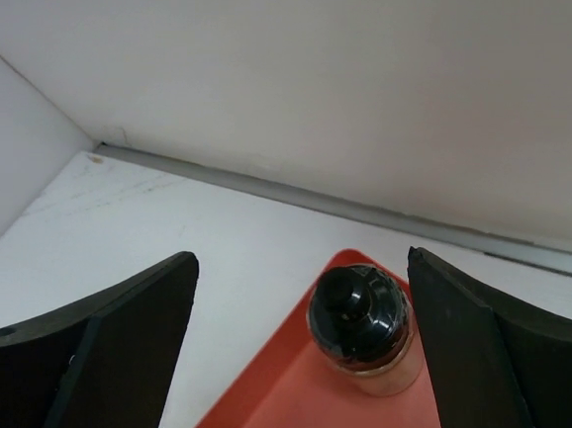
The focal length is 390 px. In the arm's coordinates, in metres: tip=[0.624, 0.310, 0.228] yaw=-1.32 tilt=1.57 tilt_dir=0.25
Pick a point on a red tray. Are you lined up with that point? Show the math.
Red tray: at (288, 397)
Where the gripper would land if it went straight down: (349, 336)
Error right in the image ≈ -0.073 m
Error up in the image ≈ 0.000 m
Image right, in the arm's axes = (cos(yaw), sin(yaw)) = (cos(-1.32), sin(-1.32)) = (0.248, -0.969)
Image up, in the arm's axes = (-sin(yaw), cos(yaw)) = (0.969, 0.248)
Move = error right · image right + error up · image up = -0.073 · (0.248, -0.969) + 0.000 · (0.969, 0.248) = (-0.018, 0.071) m
Target = tip + move = (0.624, 0.310) + (-0.018, 0.071) = (0.606, 0.381) m
Distance to move = √((-0.018)² + 0.071²) = 0.073 m
Lined up (within 0.02 m)? 0.073 ≥ 0.02, so no
